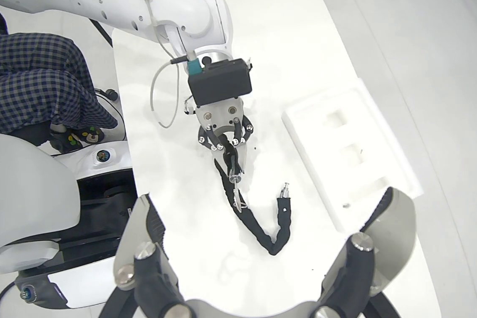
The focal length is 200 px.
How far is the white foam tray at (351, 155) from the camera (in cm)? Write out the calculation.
Physical size ≈ 21.7 cm
Edge pixels: (310, 175), (392, 133)
Apparent size = √((392 − 310)² + (175 − 133)²) = 92 px
Depth = focal length × physical size ÷ apparent size = 200 × 21.7 ÷ 92 = 47.2 cm
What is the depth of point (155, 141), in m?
0.480
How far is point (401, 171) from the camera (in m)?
0.437
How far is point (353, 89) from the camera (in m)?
0.467
